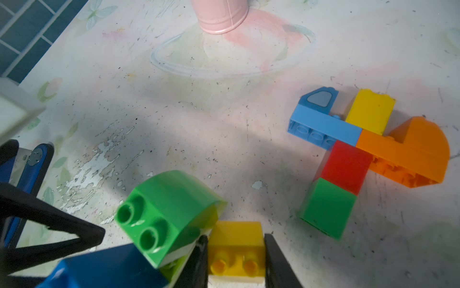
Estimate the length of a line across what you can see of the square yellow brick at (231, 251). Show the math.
Physical span ~ 2.9 cm
Edges: (208, 251), (265, 252)
Span in the image = sqrt((265 - 208)**2 + (252 - 251)**2) = 57 px
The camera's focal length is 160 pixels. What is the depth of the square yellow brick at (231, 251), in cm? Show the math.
Depth = focal length * physical span / span in the image = 160 * 2.9 / 57 = 8.1 cm
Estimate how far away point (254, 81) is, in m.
0.239
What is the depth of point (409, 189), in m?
0.160
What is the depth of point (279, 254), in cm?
7.7
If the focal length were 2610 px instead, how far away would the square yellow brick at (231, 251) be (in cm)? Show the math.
Depth = focal length * physical span / span in the image = 2610 * 2.9 / 57 = 132.8 cm
